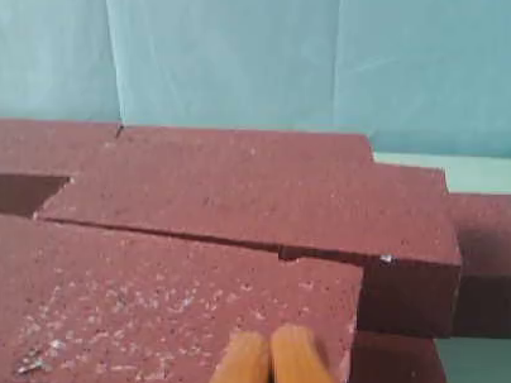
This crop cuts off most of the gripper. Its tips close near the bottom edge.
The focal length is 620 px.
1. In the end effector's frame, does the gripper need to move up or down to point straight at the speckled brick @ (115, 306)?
The gripper should go down.
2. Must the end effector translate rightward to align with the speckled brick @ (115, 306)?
No.
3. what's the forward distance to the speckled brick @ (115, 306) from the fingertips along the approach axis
Around 150mm forward.
